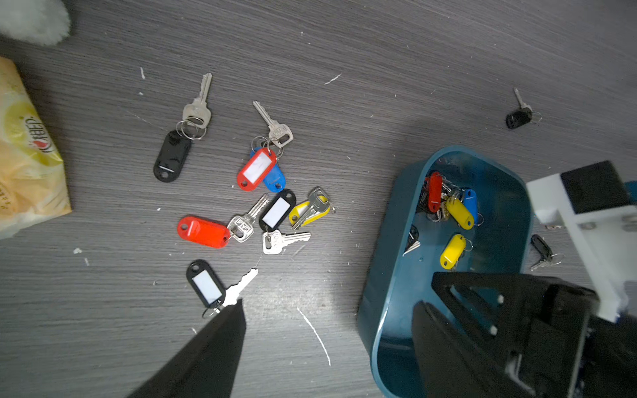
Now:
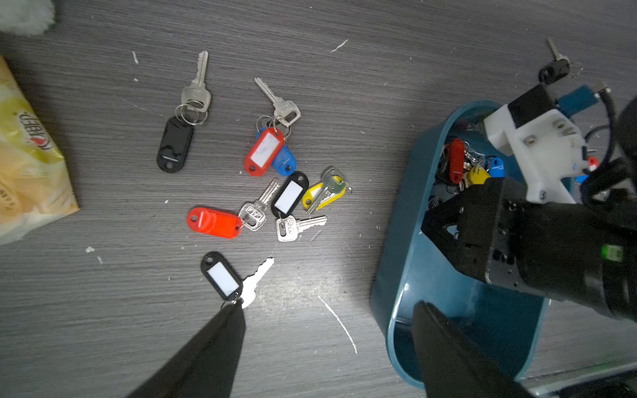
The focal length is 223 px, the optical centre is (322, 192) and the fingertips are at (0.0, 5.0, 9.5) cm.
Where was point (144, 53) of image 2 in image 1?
[151, 70]
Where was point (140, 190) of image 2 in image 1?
[134, 196]
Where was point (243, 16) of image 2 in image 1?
[247, 45]
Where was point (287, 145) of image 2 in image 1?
[279, 164]
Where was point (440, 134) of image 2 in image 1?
[422, 169]
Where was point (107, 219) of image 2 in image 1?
[98, 222]
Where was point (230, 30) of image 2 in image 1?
[234, 57]
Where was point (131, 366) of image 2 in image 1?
[107, 370]
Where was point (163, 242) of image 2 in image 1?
[151, 248]
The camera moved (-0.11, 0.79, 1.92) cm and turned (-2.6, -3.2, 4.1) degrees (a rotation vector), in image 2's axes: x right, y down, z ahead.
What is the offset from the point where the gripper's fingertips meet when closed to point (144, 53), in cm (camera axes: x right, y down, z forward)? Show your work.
In image 1: (151, 70)
Lens distortion: small
Corrected for the turn = (151, 70) rotated by (2.6, 3.2, -4.1) degrees = (158, 74)
Parallax in y = 74 - 53 = 21 px
Pixels from centre = 74 - 192 = -118 px
Depth = (focal length × move down - pixels from centre × move ahead) / parallax = (223 × 0.79 - (-118) × 1.92) / 21 = (176.17 - (-226.56)) / 21 = 402.73 / 21 = 19.2 cm
Right of the camera ≈ -15.5 cm
Down from the camera ≈ -11.3 cm
From the fingertips = (right, down, depth) - fingertips = (-15.5, -11.3, 19.2) - (0.0, 5.0, 9.5) = (-15.5, -16.3, 9.7) cm
Is that point where the fingertips would close? no
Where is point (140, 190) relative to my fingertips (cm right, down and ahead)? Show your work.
In image 1: (134, 196)
Lens distortion: small
Corrected for the turn = (134, 196) rotated by (2.6, 3.2, -4.1) degrees = (155, 198)
Parallax in x = 155 - 140 = 15 px
Pixels from centre = 155 - 322 = -167 px
Depth = (focal length × move right - pixels from centre × move ahead) / parallax = (223 × (-0.11) - (-167) × 1.92) / 15 = (-24.53 - (-320.64)) / 15 = 296.11 / 15 = 19.7 cm
Right of the camera = (x - centre x) × depth / focal length = (140 - 322) × 19.7 / 223 = -16.1 cm
Down from the camera = (y - centre y) × depth / focal length = (190 - 192) × 19.7 / 223 = -0.2 cm
From the fingertips = (right, down, depth) - fingertips = (-16.1, -0.2, 19.7) - (0.0, 5.0, 9.5) = (-16.1, -5.2, 10.2) cm
Is that point where the fingertips would close? no
